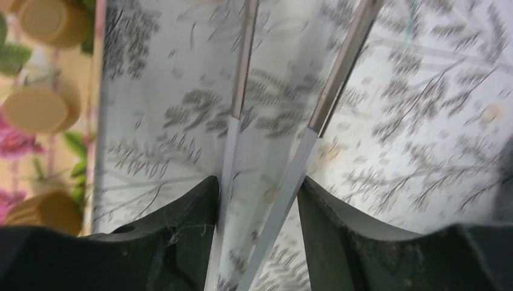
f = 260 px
fingertips to the flowered tray at pixel (47, 162):
4.4 inches
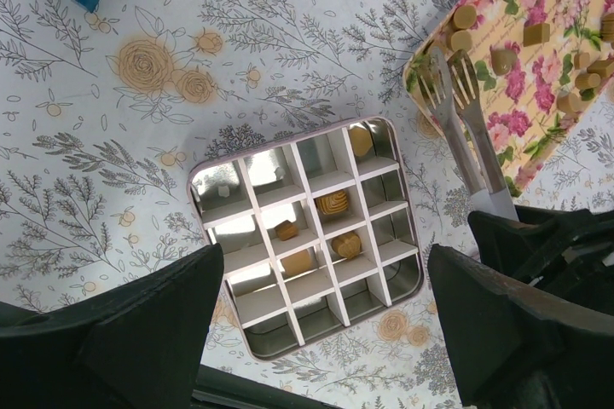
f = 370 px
fingertips to the flowered tray at pixel (530, 127):
15.5 inches
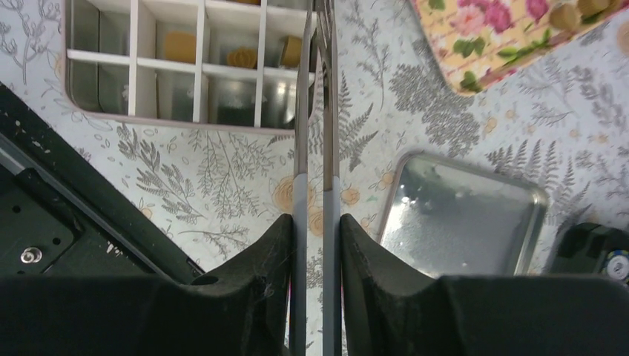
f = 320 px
fingertips to the flowered tray at pixel (490, 35):
12.2 inches
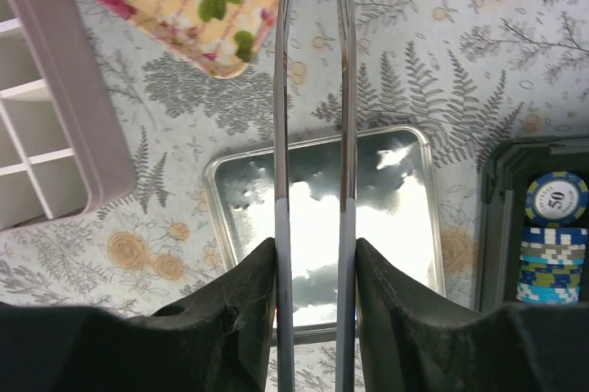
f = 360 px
fingertips to the flowered tray at pixel (213, 30):
7.9 inches
